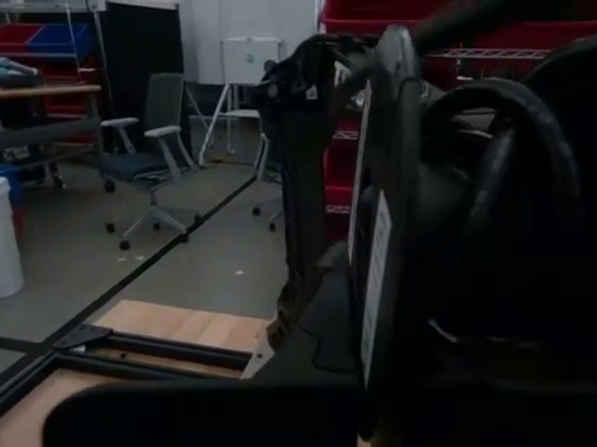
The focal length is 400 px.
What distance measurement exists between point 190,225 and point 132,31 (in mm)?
2245

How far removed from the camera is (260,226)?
3191 millimetres

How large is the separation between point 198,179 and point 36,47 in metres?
2.05

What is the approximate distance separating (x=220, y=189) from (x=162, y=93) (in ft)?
3.88

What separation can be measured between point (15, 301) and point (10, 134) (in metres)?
1.50

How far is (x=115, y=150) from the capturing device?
11.156 ft

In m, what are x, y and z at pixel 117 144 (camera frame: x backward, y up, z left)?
(-3.196, 0.615, 1.406)

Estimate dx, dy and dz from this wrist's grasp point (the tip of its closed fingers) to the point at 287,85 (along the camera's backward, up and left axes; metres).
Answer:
(-0.276, 0.152, 0.025)

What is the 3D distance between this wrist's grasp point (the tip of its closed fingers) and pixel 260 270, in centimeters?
243.4

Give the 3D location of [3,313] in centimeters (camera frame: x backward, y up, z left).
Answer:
(-208.8, -45.8, 149.6)

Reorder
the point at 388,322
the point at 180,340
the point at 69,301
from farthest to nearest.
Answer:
the point at 69,301
the point at 180,340
the point at 388,322

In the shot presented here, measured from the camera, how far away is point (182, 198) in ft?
11.86

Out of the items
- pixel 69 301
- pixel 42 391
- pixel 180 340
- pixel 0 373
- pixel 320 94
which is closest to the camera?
pixel 320 94

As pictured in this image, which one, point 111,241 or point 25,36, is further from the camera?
point 25,36

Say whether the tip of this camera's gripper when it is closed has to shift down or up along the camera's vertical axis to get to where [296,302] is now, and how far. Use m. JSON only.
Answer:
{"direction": "down", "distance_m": 0.072}

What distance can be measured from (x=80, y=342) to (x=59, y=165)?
13.988 ft

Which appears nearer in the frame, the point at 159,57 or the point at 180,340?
the point at 180,340

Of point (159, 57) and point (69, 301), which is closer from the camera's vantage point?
point (69, 301)

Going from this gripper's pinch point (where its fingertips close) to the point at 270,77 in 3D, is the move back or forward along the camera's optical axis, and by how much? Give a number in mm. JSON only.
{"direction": "forward", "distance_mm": 293}

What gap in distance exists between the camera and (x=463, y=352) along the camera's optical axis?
2.54 inches

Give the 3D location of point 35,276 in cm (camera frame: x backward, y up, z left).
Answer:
(-243.9, -31.5, 155.8)

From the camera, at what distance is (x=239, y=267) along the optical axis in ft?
8.30

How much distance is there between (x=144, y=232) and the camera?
3040 millimetres

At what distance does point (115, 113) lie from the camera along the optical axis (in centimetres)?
386.8

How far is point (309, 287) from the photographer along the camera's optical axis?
456 mm

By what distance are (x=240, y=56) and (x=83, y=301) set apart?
3204mm

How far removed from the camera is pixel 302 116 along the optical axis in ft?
1.32
